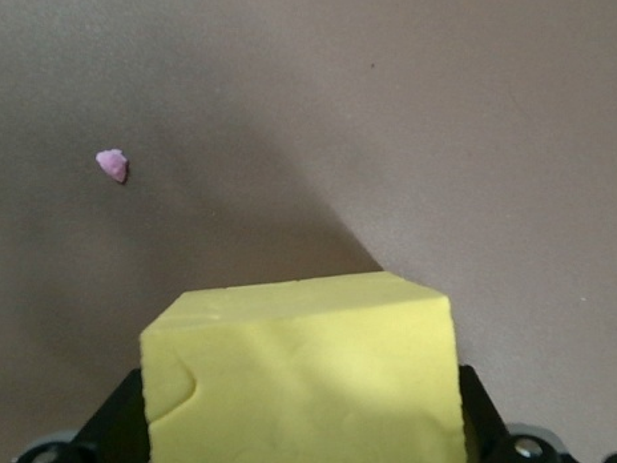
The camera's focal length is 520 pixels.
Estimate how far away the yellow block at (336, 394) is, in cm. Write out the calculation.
True size ≈ 6.1 cm
Edge pixels: (147, 412), (457, 383)
Apparent size = sqrt((457 - 147)^2 + (412 - 383)^2) = 311 px
Depth = focal length * true size / apparent size = 520 * 6.1 / 311 = 10.2 cm
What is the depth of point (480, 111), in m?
0.175
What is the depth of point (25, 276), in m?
0.150
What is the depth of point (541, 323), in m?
0.174
